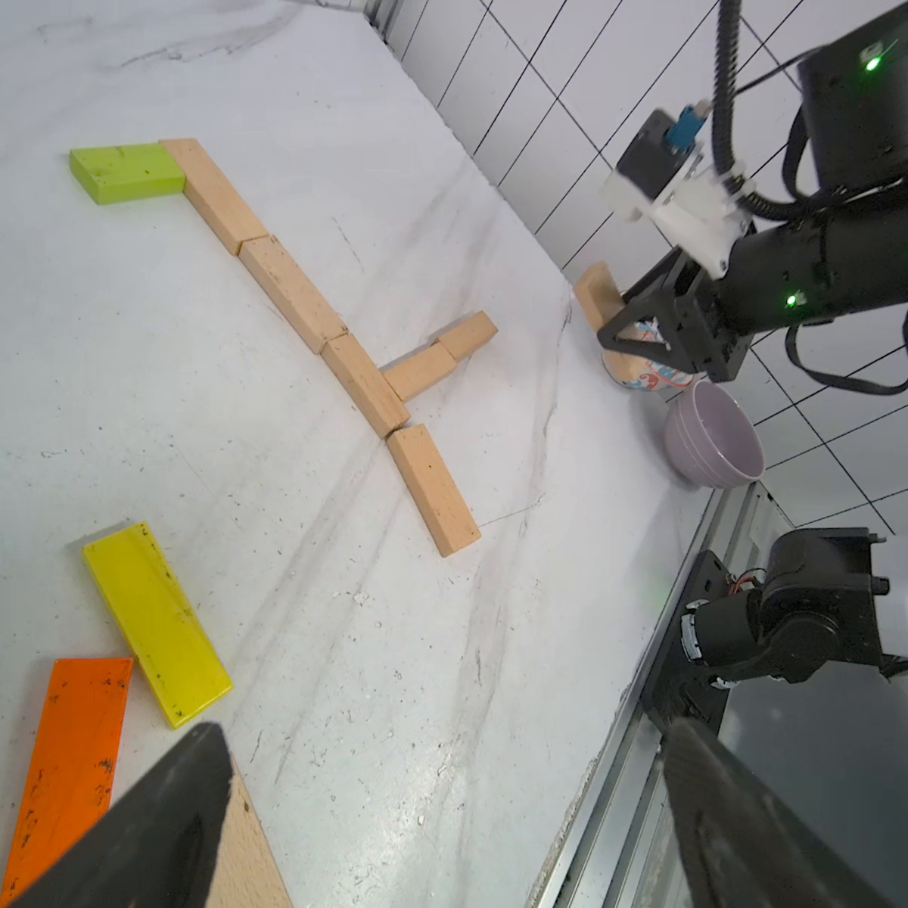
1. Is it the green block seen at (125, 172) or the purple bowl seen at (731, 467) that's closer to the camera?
green block
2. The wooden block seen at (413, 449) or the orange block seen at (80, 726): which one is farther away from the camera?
wooden block
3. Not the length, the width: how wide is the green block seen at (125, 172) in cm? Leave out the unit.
3.6
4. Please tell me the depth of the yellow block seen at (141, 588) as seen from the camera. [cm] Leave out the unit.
23.8
